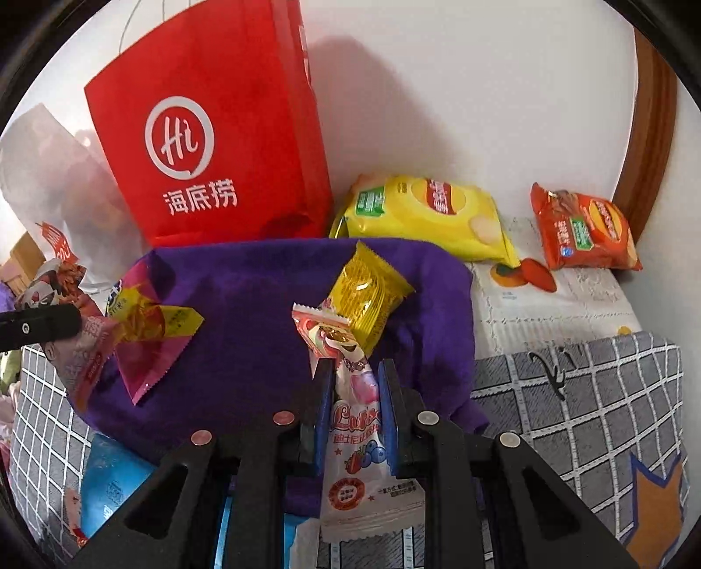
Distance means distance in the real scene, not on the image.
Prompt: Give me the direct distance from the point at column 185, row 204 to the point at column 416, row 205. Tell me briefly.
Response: Looks like 23.2 cm.

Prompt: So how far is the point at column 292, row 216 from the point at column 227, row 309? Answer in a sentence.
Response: I get 10.5 cm.

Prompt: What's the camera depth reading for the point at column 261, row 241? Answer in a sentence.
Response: The depth is 24.1 cm.

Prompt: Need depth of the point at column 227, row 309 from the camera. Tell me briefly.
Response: 23.1 cm or so.

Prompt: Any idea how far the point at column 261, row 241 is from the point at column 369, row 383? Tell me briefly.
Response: Around 18.8 cm.

